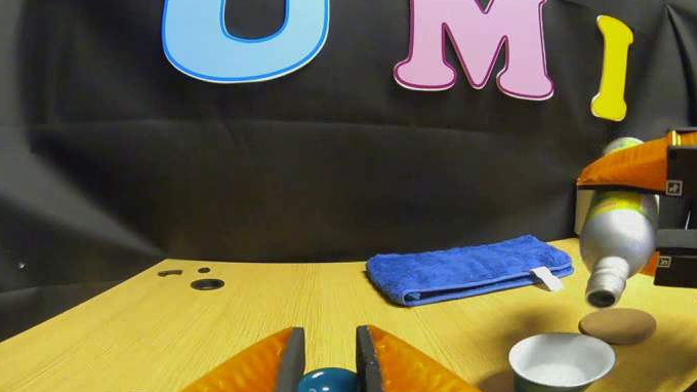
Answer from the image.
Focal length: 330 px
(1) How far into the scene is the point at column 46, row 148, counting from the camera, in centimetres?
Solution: 44.2
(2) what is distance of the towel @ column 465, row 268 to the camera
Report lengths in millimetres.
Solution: 489
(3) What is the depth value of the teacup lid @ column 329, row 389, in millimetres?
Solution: 100
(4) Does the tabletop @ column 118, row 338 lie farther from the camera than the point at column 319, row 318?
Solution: No.
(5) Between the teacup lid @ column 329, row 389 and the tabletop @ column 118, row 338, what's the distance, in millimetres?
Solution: 293
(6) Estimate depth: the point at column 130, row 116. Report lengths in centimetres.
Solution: 47.8
